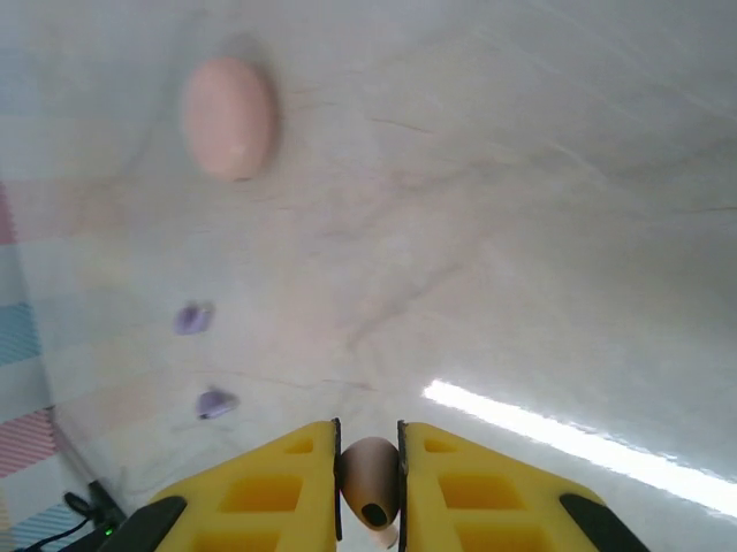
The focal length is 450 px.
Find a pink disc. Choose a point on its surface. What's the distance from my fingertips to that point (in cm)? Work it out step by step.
Where the fingertips would meet: at (370, 448), depth ≈ 9.3 cm
Pink disc: at (228, 117), depth ≈ 17.2 cm
Forward = object depth - fingertip depth = 17.2 - 9.3 = 7.9 cm
Right of the fingertips ≈ -5.3 cm
Down from the fingertips ≈ -9.6 cm
Total distance = √(forward² + right² + down²) = √(7.9² + (-5.3)² + (-9.6)²) = 13.5 cm
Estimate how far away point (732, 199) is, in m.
0.09
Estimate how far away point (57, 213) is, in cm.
42.9
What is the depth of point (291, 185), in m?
0.19
